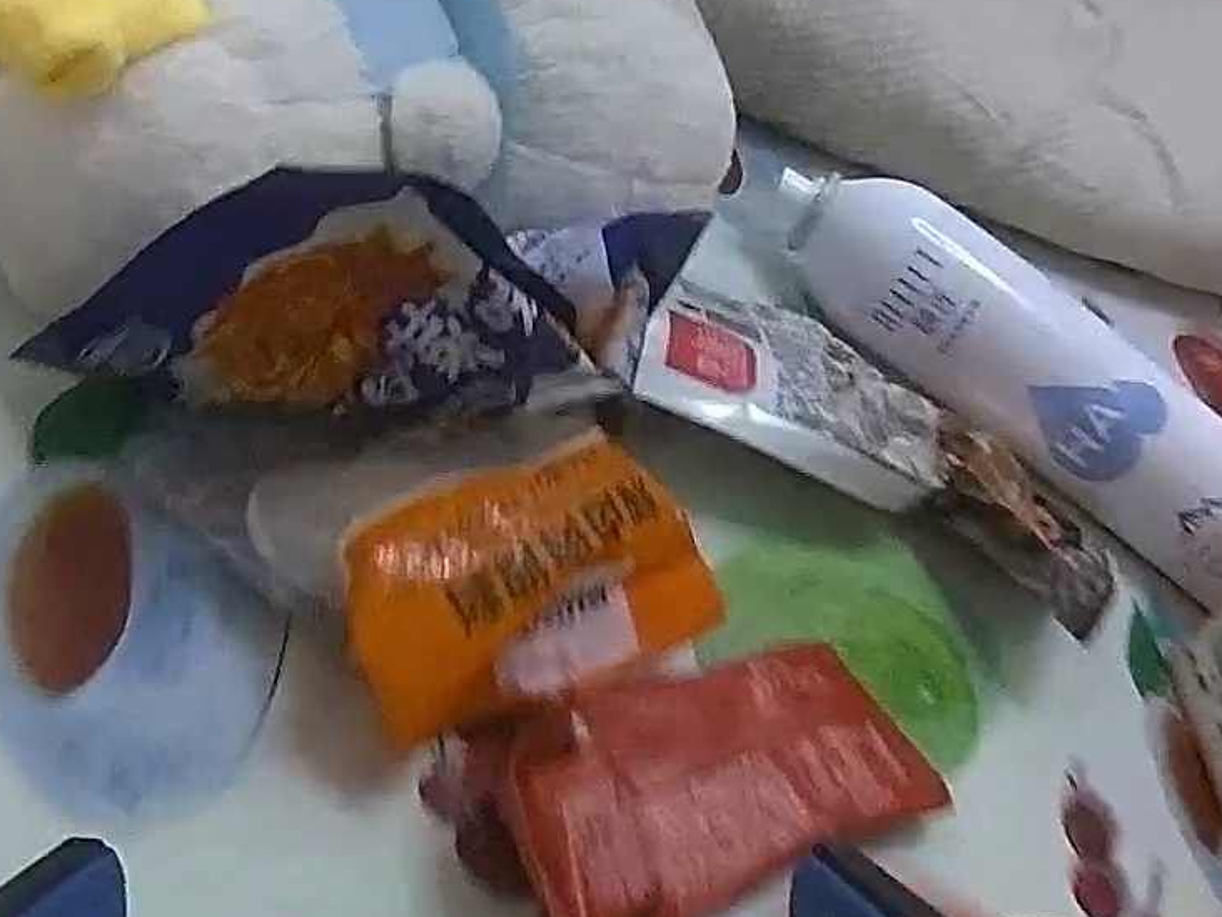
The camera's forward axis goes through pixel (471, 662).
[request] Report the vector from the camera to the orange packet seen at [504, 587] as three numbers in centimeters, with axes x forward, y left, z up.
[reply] (24.5, -0.9, -0.4)
